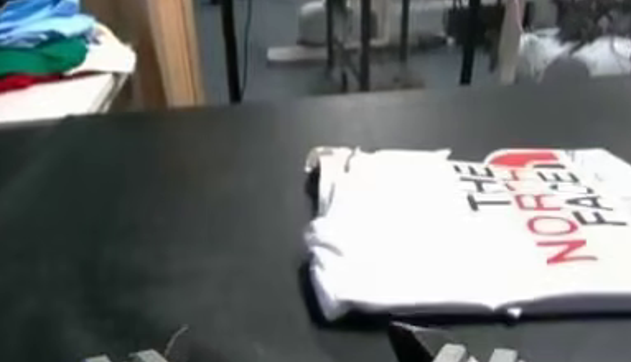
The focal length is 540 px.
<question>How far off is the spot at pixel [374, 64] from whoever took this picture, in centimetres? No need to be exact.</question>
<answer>Roughly 366 centimetres</answer>
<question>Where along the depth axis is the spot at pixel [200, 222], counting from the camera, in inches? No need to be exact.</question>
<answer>Roughly 19 inches</answer>
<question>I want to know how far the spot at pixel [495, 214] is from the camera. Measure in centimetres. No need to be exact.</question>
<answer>Roughly 45 centimetres</answer>
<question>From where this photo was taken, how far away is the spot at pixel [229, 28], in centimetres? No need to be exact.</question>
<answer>Roughly 156 centimetres</answer>
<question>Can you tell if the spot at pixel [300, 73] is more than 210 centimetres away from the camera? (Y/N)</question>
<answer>Y</answer>
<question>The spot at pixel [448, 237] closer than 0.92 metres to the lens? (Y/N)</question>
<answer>Y</answer>
